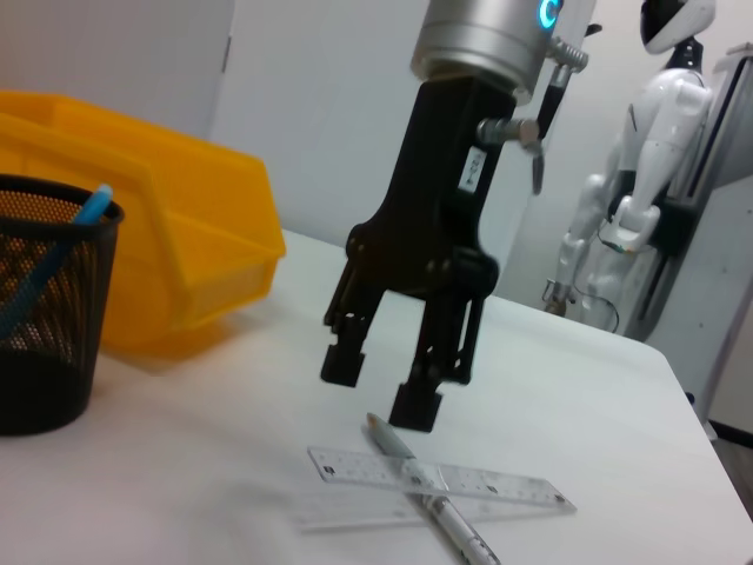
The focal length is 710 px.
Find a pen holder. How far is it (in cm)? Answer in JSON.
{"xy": [47, 319], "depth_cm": 32.8}
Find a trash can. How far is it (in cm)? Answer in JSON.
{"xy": [178, 271], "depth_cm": 41.2}
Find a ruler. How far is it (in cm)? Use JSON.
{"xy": [354, 467], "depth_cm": 35.0}
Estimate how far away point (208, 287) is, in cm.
44.0
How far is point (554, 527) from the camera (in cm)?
38.1
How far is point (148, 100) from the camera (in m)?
0.76
